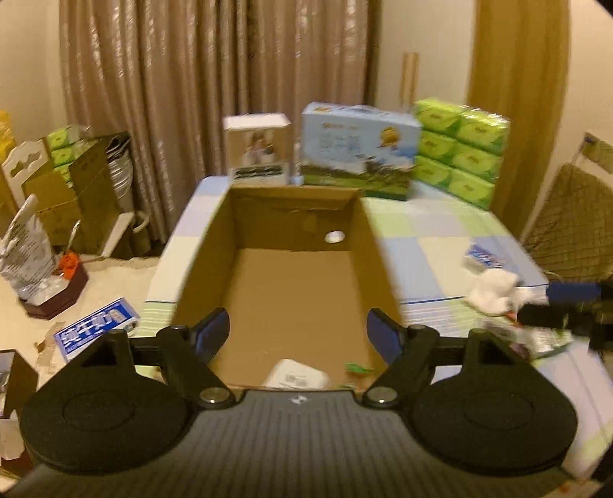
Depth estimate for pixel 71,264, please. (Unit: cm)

75.0 cm

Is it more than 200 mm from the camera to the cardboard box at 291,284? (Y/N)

Y

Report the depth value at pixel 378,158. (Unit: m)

0.635 m

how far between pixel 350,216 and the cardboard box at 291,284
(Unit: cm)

14.9 cm

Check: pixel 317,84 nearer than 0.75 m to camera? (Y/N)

N

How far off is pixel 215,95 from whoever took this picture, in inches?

50.4 in

